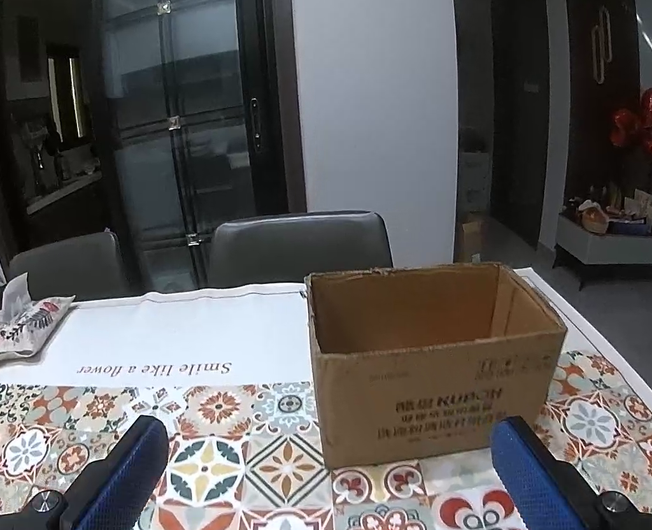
Q1. what is distance of the spot at pixel 44,179 to the camera
Answer in feet. Number only.
A1. 8.1

Q2. Quick check: how far is the open brown cardboard box at 437,379 from the spot at pixel 238,200? Answer in feet. Number only.
A2. 4.6

Q3. how far is the spot at pixel 44,179 from the spot at pixel 546,104 in real life
Answer in feet. Number only.
A3. 12.5

